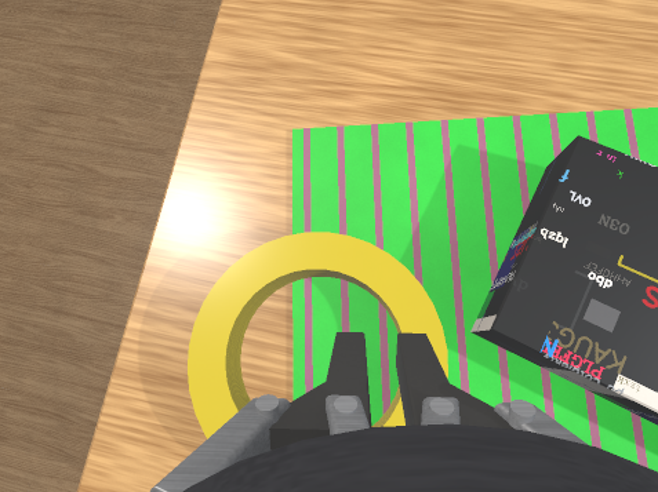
* **depth order the point at (311, 163) vs the point at (586, 336) - farther:** The point at (311, 163)
* **the point at (586, 336) ↔ the point at (127, 354) distance:** 20.3 centimetres
* **lens-to-point at (68, 14) distance:** 102.5 centimetres
